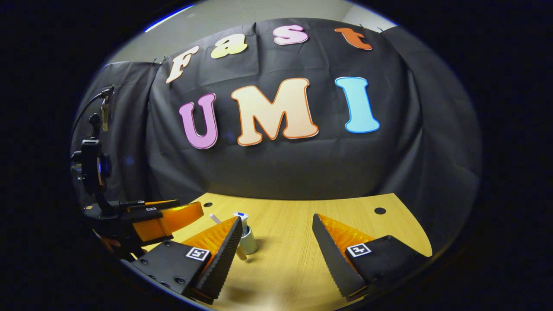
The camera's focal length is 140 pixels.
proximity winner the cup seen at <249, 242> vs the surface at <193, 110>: cup seen at <249, 242>
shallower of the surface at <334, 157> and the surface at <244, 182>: surface at <334, 157>
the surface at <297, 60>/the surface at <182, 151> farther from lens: surface at <182, 151>
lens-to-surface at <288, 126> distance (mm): 553
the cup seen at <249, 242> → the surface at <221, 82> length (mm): 744
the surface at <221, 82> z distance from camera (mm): 533
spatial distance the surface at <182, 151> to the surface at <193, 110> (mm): 276
